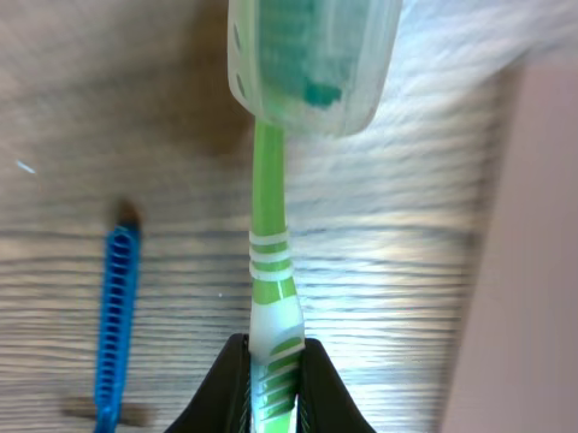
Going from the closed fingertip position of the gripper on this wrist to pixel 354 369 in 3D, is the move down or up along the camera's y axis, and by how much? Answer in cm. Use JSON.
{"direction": "down", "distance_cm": 3.2}

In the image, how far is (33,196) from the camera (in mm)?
132

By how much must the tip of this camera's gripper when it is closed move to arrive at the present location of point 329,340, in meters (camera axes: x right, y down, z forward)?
(0.022, 0.018, 0.068)

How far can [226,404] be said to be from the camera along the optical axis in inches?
2.41

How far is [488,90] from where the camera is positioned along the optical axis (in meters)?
0.127

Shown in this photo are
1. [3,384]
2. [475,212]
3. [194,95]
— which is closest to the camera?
[194,95]

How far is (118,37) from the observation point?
115 millimetres

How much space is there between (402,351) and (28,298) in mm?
153

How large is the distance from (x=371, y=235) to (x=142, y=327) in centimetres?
9.8

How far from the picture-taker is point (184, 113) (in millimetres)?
124

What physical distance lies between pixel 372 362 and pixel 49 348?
13.6 cm

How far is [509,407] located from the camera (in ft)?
0.595

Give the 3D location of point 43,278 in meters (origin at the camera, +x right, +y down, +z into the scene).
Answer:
(-0.094, 0.024, 0.145)

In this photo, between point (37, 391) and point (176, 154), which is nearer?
point (176, 154)

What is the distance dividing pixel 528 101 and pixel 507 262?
60 mm

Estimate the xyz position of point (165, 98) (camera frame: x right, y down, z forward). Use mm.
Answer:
(-39, -38, 122)

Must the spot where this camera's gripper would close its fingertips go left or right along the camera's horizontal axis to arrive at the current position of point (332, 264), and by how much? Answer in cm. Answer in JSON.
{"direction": "right", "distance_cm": 2.2}

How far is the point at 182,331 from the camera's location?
15.7 cm

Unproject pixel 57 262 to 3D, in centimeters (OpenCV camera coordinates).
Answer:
(-8.7, 1.7, 14.2)

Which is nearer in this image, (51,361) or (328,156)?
(328,156)

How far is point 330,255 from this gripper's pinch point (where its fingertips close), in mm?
59

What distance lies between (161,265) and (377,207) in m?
0.082

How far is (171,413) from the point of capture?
6.86 inches

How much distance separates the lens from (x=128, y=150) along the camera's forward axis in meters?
0.128

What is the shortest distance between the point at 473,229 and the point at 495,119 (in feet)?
0.129

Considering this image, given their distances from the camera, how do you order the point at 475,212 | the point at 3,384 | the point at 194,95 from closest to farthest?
1. the point at 194,95
2. the point at 475,212
3. the point at 3,384

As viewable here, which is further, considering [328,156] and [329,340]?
[329,340]
